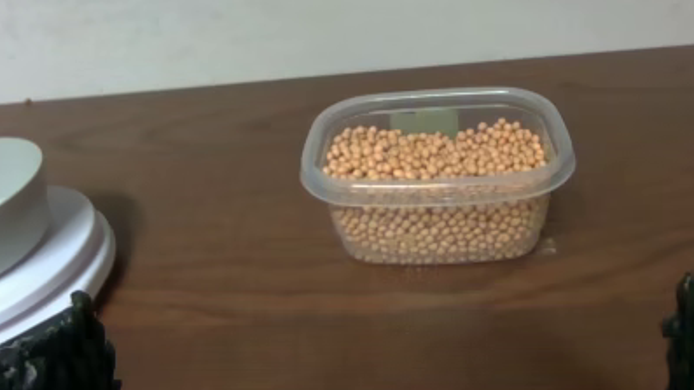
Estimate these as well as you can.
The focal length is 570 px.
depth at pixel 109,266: 0.376 m
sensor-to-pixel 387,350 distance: 0.308 m
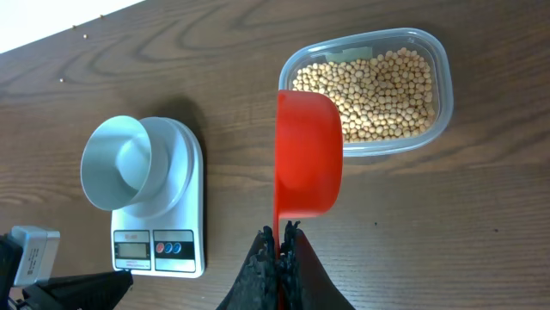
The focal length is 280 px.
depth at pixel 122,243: 0.403 m
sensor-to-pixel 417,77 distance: 0.274 m
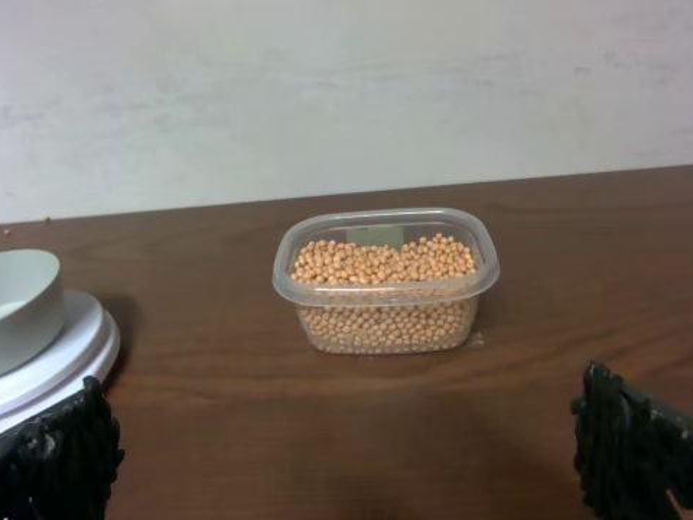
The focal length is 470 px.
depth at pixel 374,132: 0.583 m
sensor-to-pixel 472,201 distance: 0.570 m
